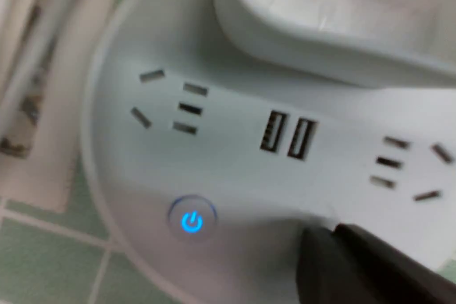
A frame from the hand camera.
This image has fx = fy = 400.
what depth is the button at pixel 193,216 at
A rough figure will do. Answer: 0.13m
